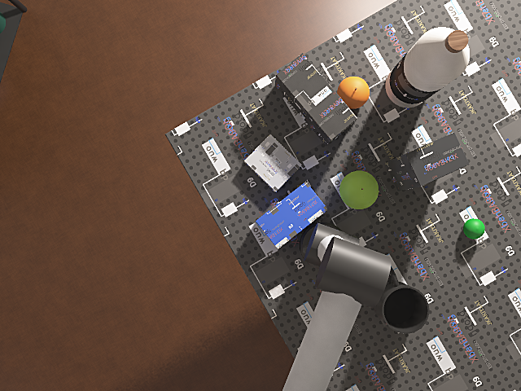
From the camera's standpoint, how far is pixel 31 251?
207.0 cm

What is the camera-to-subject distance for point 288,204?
112.8cm

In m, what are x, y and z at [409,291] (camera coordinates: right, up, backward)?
(0.290, -0.186, -1.191)

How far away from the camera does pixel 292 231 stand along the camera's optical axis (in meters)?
1.126

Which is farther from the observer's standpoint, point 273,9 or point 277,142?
point 273,9

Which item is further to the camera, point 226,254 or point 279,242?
point 226,254

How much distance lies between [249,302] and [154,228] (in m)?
0.408

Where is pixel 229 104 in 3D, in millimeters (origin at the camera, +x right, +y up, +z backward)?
(-60, 180, -1208)

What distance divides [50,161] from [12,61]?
0.369 m

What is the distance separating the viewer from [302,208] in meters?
1.128

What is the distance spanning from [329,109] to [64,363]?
4.659ft

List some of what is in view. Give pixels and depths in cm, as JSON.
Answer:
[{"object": "box", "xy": [427, 163], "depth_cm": 103.0}]

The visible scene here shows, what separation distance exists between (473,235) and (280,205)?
375mm

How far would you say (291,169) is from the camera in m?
1.177

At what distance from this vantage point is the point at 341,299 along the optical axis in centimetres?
74.7

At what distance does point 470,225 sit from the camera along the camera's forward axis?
1164 mm

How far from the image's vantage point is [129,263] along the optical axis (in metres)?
2.068

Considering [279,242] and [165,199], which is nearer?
[279,242]
